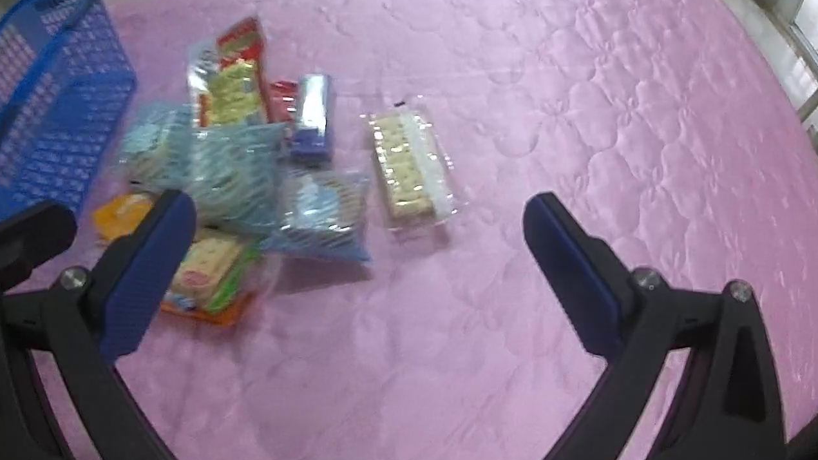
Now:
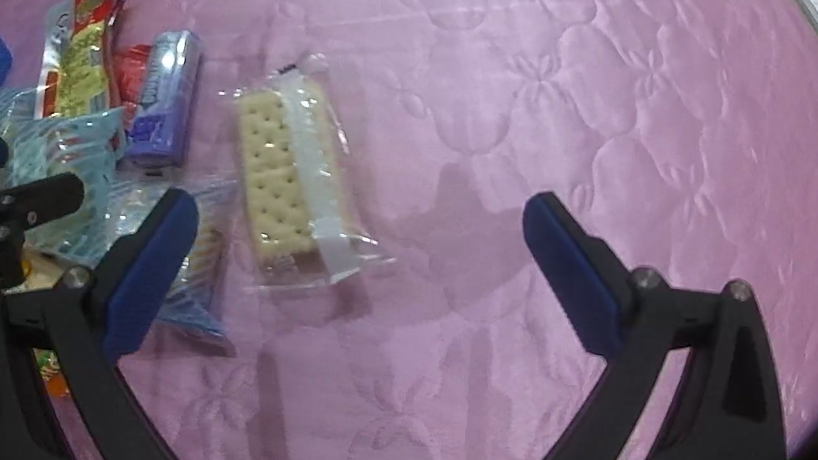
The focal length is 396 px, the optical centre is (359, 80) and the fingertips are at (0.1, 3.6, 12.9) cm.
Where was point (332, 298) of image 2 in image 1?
[434, 238]
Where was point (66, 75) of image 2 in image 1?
[216, 97]
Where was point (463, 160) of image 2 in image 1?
[510, 160]
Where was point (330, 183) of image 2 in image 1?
[437, 171]
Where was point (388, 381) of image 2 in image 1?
[471, 287]
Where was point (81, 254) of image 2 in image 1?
[256, 221]
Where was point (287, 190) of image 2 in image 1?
[411, 174]
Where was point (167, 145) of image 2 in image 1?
[323, 148]
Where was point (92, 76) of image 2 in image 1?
[246, 100]
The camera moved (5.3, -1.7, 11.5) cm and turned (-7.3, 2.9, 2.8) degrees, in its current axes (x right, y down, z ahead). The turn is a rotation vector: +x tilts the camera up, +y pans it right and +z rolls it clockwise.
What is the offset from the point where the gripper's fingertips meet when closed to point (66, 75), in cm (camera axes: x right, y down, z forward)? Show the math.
In image 1: (216, 97)
Lens distortion: too large to triangulate
Depth ≈ 20.4 cm
Right of the camera ≈ -19.0 cm
Down from the camera ≈ -0.4 cm
From the fingertips = (right, down, depth) - fingertips = (-19.0, -0.4, 20.4) - (0.1, 3.6, 12.9) = (-19.1, -4.0, 7.5) cm
Is that point where the fingertips would close? no
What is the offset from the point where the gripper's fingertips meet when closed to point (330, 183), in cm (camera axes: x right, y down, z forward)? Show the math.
In image 1: (437, 171)
Lens distortion: small
Corrected for the turn = (437, 171) rotated by (7.3, -2.9, -2.8) degrees = (418, 115)
Disparity in x = 418 - 330 = 88 px
Pixels from centre = 418 - 359 = 59 px
Depth = (focal length * move right - pixels from centre * move ahead) / disparity = (396 * 5.3 - 59 * 11.5) / 88 = (2098.8 - 678.5) / 88 = 1420.3 / 88 = 16.1 cm
Right of the camera = (x - centre x) * depth / focal length = (330 - 359) * 16.1 / 396 = -1.2 cm
Down from the camera = (y - centre y) * depth / focal length = (183 - 80) * 16.1 / 396 = 4.2 cm
From the fingertips = (right, down, depth) - fingertips = (-1.2, 4.2, 16.1) - (0.1, 3.6, 12.9) = (-1.3, 0.6, 3.2) cm
Is that point where the fingertips would close? no
